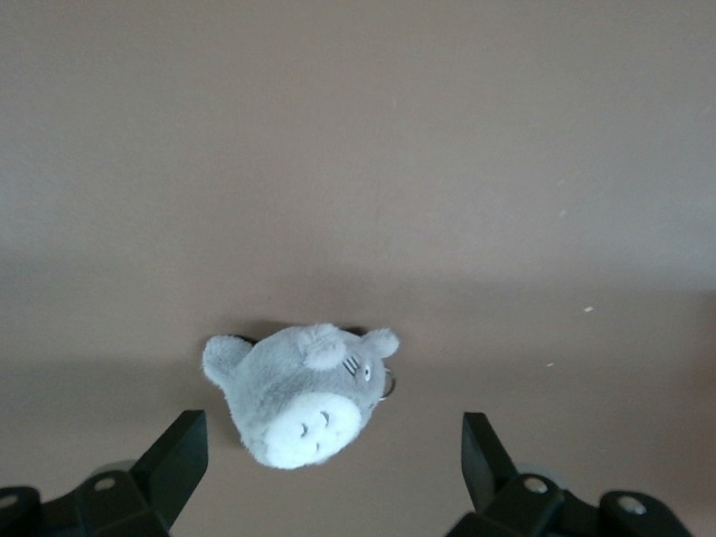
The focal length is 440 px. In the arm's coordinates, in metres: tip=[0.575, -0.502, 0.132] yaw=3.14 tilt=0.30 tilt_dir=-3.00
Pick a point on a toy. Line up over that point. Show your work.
Toy: pixel (297, 392)
Where the gripper would land: (307, 391)
Gap right in the picture ≈ -0.005 m
Gap up in the picture ≈ 0.000 m
Picture right, in the arm's axes = (cos(yaw), sin(yaw)) = (cos(3.14), sin(3.14)) = (-1.000, 0.002)
Picture up, in the arm's axes = (-sin(yaw), cos(yaw)) = (-0.002, -1.000)
Move = gap right × picture right + gap up × picture up = -0.005 × (-1.000, 0.002) + 0.000 × (-0.002, -1.000) = (0.005, 0.000) m
Target = tip + move = (0.575, -0.502) + (0.005, 0.000) = (0.580, -0.502) m
Length of the move = √(0.005² + 0.000²) = 0.005 m
Lined up before the move (within 0.02 m)? 0.005 < 0.02, so yes
